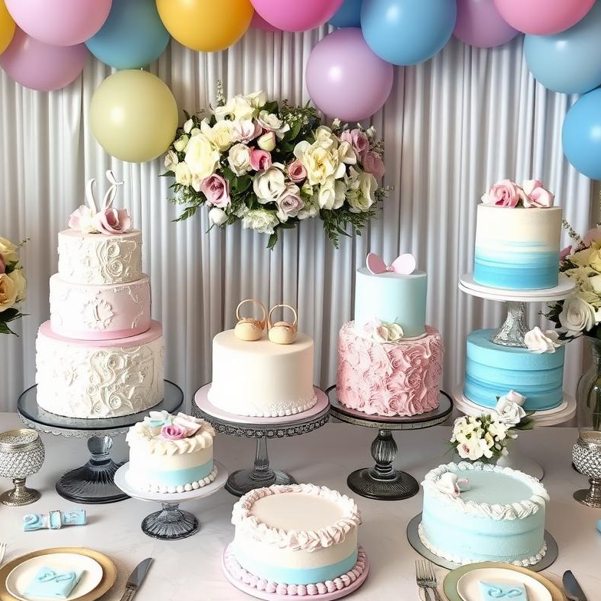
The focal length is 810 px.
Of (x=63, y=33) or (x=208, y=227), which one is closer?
(x=63, y=33)

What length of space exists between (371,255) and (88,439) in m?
0.95

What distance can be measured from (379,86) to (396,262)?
540 millimetres

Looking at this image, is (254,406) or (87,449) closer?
(254,406)

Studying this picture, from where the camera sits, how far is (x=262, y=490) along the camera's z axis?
1843 mm

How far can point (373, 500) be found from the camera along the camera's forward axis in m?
2.09

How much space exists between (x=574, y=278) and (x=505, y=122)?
61cm

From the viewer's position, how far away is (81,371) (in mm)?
2011

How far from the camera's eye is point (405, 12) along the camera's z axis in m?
2.13

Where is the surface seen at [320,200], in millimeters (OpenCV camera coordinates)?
(55, -279, 2256)

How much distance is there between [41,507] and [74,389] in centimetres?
30

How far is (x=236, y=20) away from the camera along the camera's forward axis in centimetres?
218

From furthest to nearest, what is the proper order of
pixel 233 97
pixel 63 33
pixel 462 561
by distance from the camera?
pixel 233 97 → pixel 63 33 → pixel 462 561

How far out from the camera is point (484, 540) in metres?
1.75

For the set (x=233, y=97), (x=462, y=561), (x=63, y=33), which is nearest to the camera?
(x=462, y=561)

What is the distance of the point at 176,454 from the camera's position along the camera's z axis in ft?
5.84

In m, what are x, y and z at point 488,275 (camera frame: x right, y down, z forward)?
(0.48, -0.06, 2.06)

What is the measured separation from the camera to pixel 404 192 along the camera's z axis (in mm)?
2614

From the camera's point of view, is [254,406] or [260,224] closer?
[254,406]

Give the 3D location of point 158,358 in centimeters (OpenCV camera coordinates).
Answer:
(-38, 15, 216)

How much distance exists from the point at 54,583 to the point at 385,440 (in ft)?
3.03

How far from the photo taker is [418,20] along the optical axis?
2.13 metres

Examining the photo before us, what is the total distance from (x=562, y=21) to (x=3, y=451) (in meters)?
1.75
